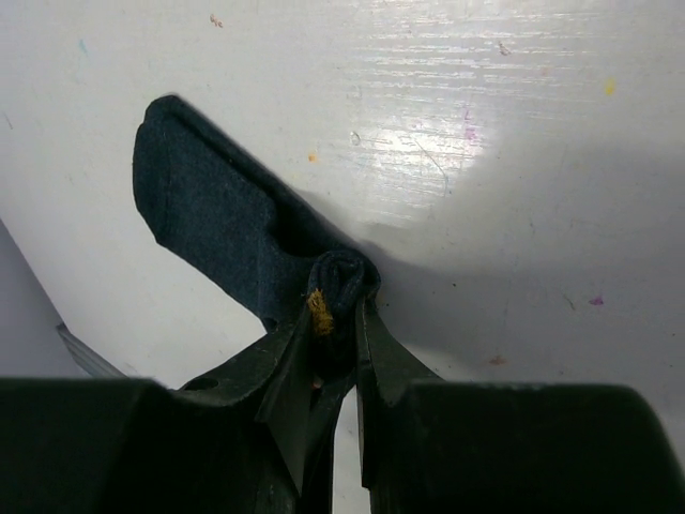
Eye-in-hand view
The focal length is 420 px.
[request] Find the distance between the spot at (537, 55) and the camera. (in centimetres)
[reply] About 9.0 cm.
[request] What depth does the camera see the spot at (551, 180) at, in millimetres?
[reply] About 101 mm.
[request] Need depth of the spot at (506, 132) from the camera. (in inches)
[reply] About 4.0 in.
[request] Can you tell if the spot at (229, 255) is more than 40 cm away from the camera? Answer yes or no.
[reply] No.
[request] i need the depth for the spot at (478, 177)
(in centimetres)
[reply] About 11.2 cm.
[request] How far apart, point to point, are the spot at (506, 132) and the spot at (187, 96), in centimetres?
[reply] About 12.9 cm.
